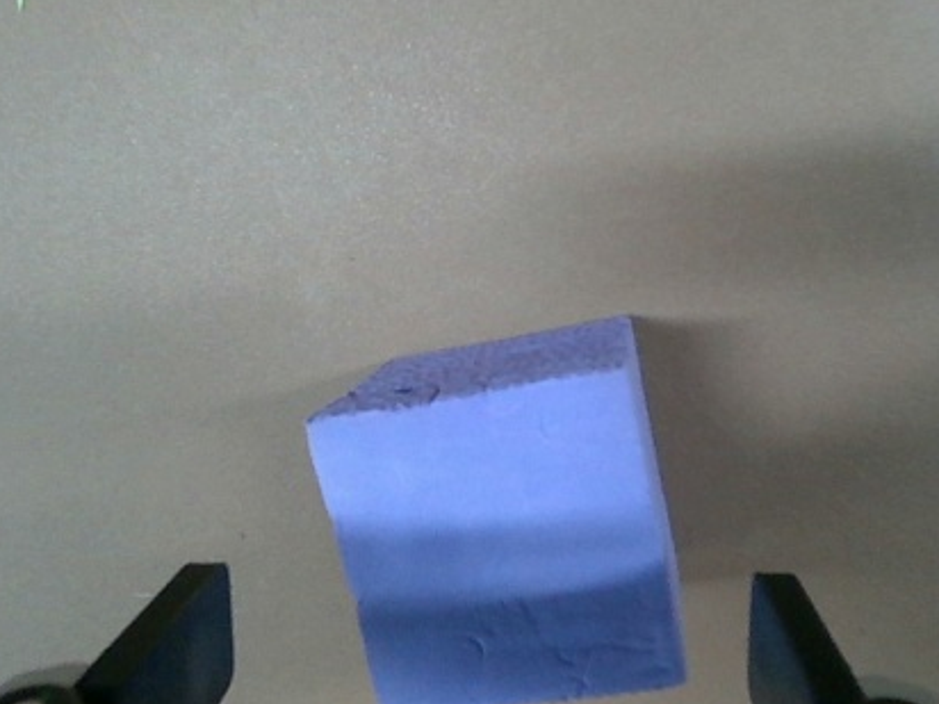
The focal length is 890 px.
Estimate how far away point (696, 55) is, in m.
0.204
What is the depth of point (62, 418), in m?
0.232
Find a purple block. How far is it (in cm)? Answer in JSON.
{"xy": [486, 472], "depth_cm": 16.2}
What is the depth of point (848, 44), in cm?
20.0
